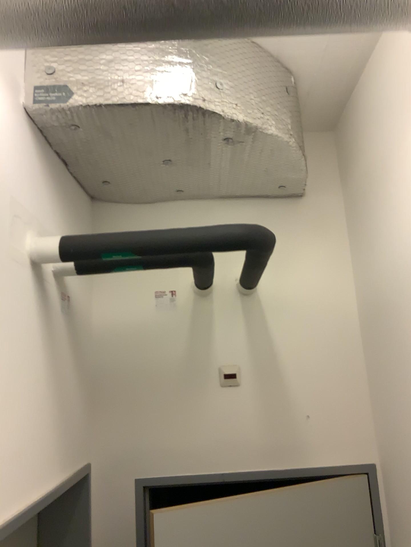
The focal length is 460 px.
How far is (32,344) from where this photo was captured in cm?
132

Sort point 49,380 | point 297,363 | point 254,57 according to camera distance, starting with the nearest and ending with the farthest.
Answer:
point 49,380, point 254,57, point 297,363

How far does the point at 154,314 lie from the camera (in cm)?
205

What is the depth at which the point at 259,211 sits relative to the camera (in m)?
2.19

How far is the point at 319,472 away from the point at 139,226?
1316 millimetres

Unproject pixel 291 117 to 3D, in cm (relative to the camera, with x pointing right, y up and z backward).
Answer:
(34, 59, -180)

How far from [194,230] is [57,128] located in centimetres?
59

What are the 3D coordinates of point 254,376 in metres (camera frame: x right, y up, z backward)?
(0.22, -0.47, -2.00)

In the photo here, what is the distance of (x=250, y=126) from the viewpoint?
1557 mm

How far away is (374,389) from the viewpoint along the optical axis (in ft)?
6.22

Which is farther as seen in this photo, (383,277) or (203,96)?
(383,277)

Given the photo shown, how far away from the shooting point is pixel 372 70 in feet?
5.61

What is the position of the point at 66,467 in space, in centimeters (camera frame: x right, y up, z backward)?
(-46, -67, -153)

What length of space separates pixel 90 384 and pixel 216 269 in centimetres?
74

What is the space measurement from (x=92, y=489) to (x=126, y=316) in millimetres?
715

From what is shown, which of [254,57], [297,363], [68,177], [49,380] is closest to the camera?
[49,380]

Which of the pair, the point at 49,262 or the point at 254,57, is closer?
the point at 49,262

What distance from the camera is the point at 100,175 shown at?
1856mm

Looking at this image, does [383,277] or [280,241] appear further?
[280,241]

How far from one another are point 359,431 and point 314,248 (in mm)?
828

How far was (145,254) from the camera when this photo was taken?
145cm

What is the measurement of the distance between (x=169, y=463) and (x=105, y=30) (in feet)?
5.48

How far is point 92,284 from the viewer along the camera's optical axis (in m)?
1.99
